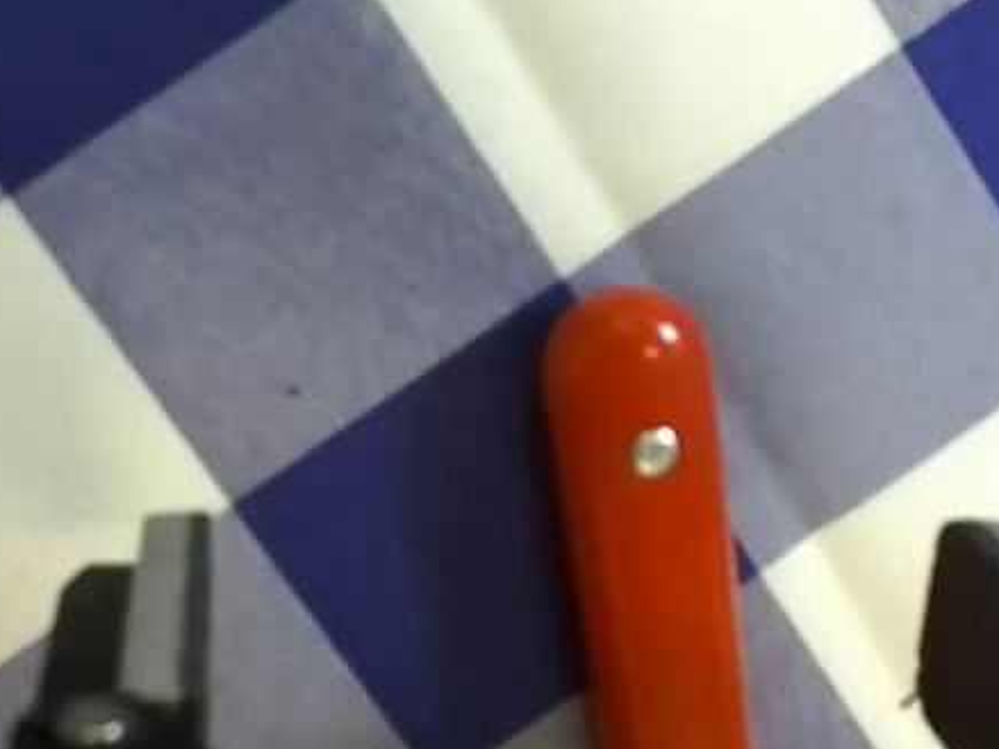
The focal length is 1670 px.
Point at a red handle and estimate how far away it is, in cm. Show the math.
Location: (626, 381)
Edge pixels: (586, 645), (735, 625)
Size in pixels = sqrt((735 - 586)^2 + (645 - 625)^2) = 150 px
Real size ≈ 1.6 cm
Distance from the camera = focal length * real size / size in pixels = 1670 * 1.6 / 150 = 17.8 cm
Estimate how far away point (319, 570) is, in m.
0.181
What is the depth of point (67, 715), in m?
0.124
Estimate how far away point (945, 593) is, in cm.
17.3
